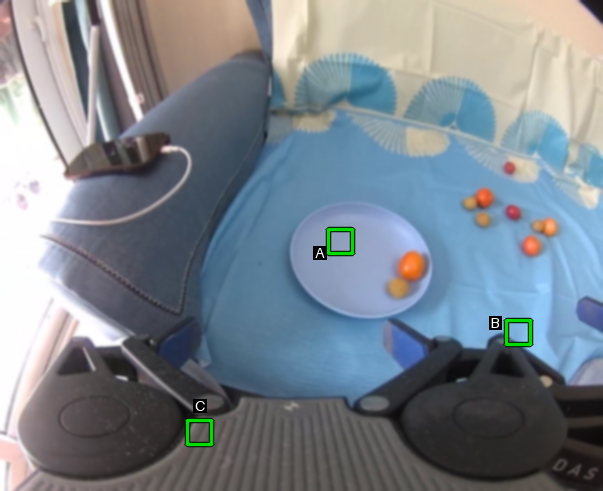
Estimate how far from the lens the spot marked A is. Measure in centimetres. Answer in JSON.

{"result_cm": 40.3}

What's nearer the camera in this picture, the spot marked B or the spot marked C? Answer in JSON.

{"result": "spot marked C"}

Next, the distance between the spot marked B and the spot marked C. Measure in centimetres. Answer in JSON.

{"result_cm": 43.0}

